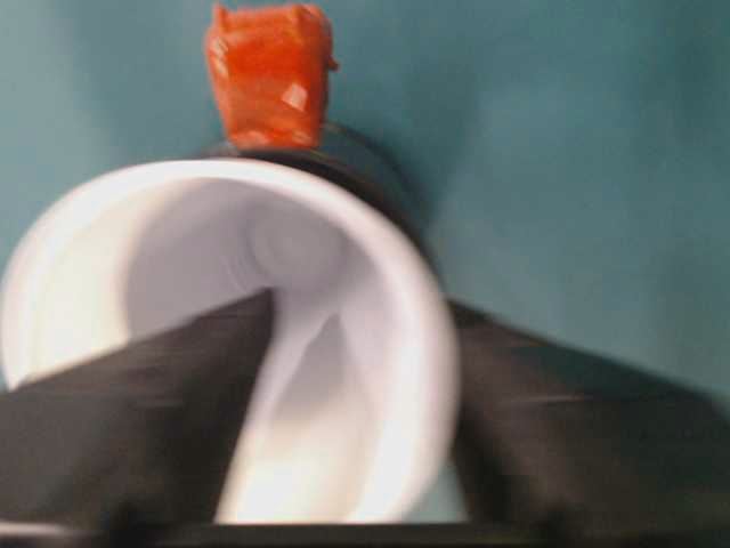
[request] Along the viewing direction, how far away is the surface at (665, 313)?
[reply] 22.6 centimetres
